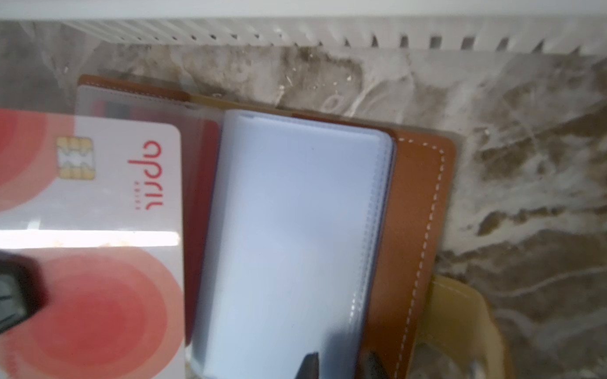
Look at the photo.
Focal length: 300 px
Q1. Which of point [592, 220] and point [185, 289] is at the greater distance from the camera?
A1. Point [185, 289]

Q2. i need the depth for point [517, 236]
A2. 8.3 centimetres

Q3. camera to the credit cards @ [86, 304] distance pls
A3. 10.1 centimetres

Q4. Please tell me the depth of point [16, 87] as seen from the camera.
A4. 17.8 centimetres

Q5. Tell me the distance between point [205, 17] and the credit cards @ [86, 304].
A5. 8.9 centimetres

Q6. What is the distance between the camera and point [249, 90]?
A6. 12.2 centimetres

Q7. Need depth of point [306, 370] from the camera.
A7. 8.2 centimetres

